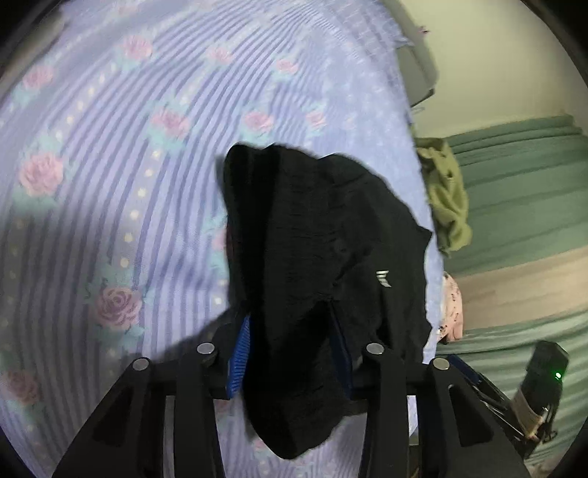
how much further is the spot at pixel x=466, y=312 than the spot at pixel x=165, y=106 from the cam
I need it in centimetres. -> about 111.8 cm
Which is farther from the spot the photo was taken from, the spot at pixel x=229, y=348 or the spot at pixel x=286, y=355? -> the spot at pixel x=286, y=355
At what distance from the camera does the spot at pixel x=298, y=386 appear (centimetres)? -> about 9.6 cm
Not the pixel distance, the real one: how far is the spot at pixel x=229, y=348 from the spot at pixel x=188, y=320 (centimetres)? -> about 2.6 cm
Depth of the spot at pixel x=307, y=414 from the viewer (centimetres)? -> about 9.4 cm
